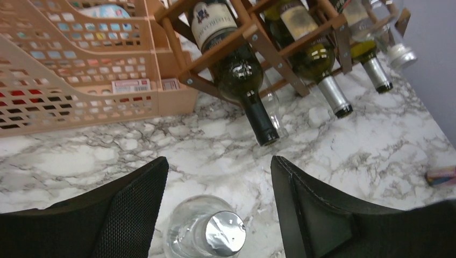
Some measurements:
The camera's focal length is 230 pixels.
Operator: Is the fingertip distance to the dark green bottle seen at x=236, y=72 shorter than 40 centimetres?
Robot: Yes.
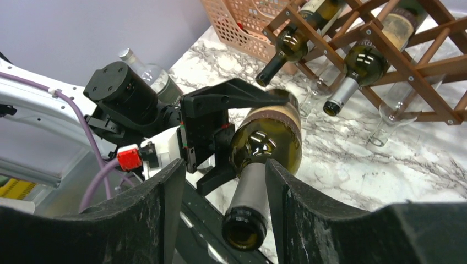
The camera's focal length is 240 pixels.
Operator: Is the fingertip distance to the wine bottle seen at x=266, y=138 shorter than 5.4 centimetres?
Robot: No.
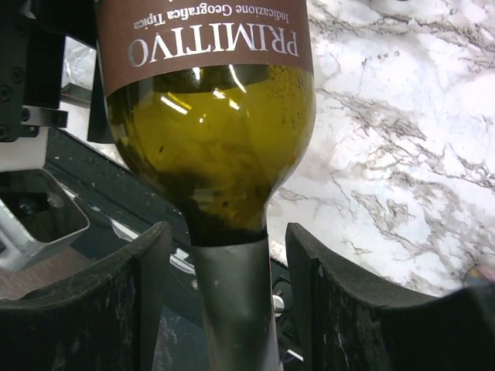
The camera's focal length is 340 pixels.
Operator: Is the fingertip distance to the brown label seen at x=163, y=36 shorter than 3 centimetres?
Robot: No.
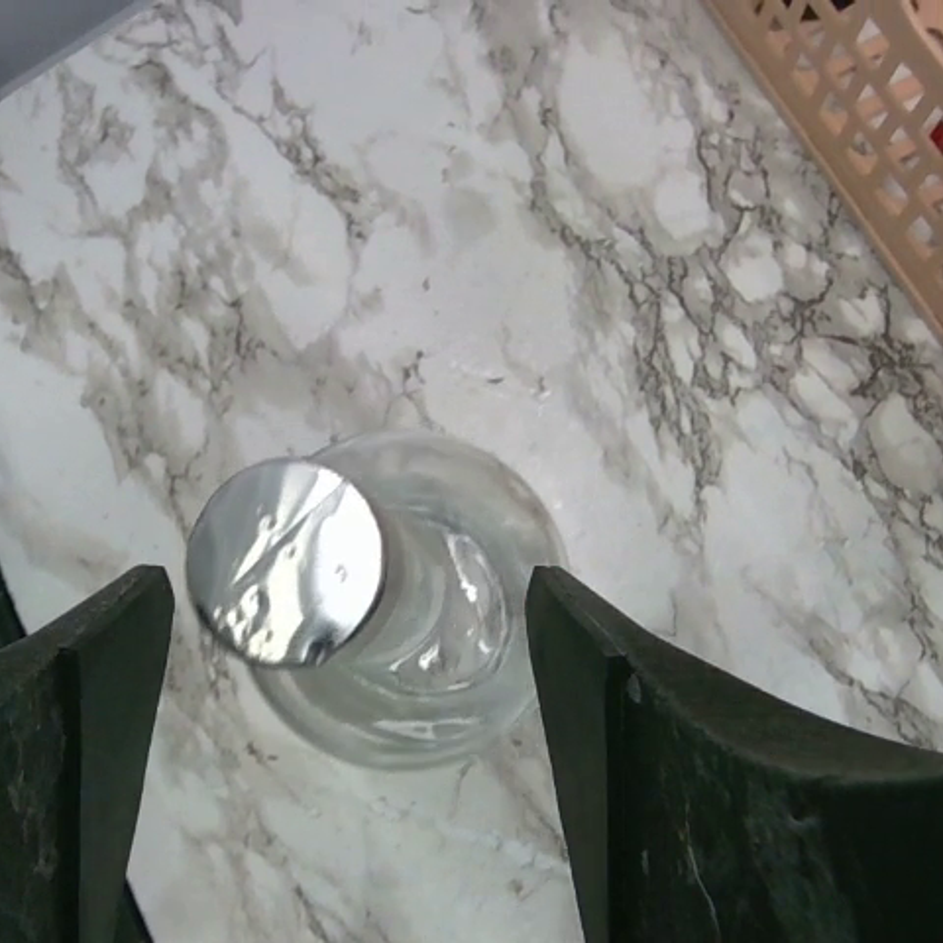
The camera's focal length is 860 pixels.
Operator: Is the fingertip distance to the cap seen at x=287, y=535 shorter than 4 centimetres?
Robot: Yes.
